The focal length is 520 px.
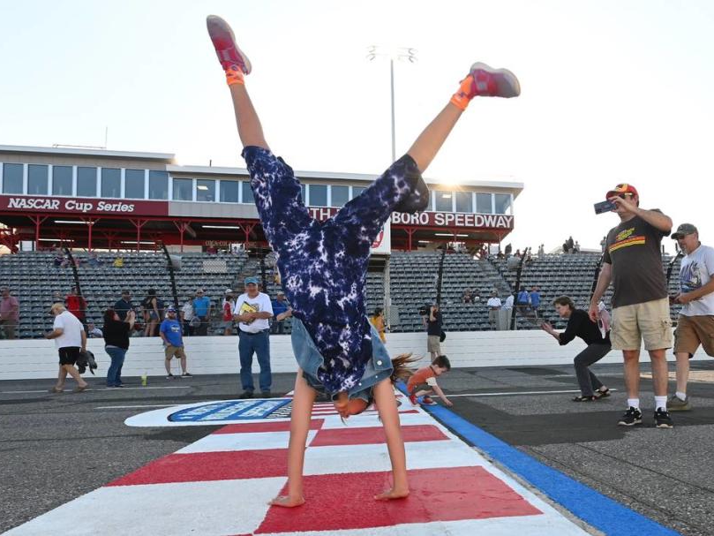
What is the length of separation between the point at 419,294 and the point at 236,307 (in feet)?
37.2

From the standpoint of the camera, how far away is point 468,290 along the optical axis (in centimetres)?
1815

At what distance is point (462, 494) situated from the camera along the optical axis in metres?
2.19

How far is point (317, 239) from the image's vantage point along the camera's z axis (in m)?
2.16

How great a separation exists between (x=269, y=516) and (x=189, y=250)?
32512 mm

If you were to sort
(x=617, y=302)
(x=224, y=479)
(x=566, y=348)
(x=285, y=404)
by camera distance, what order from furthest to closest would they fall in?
(x=566, y=348) > (x=285, y=404) > (x=617, y=302) > (x=224, y=479)

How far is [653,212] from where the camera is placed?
3893 mm

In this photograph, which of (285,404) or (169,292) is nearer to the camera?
(285,404)

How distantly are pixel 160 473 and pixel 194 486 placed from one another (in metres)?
0.43

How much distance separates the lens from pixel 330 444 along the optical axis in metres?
3.49

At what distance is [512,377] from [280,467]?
7.46m

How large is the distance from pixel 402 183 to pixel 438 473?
4.76ft

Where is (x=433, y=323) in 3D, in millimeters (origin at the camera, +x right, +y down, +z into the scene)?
(1849, 1337, 12514)

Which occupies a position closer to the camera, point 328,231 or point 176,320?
point 328,231

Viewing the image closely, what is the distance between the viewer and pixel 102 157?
2895 centimetres

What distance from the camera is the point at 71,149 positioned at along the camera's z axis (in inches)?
1118

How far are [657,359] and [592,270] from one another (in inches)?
778

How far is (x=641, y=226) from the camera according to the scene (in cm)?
405

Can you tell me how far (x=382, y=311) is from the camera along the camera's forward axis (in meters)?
13.4

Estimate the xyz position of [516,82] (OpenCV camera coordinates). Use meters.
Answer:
(0.68, -0.79, 2.22)

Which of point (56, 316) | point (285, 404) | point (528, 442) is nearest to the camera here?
point (528, 442)

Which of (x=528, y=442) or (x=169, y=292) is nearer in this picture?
(x=528, y=442)

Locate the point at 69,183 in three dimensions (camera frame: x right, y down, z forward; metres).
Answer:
(-15.60, -4.60, 28.40)
